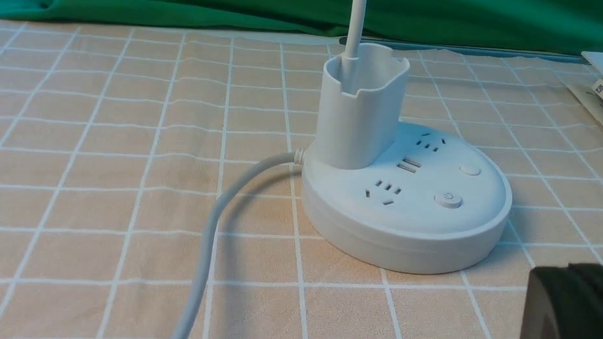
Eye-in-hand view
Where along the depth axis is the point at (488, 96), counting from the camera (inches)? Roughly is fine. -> 20
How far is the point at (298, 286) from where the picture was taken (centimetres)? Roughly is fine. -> 31
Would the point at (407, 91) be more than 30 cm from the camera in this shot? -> Yep.
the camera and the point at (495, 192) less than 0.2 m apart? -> Nope.
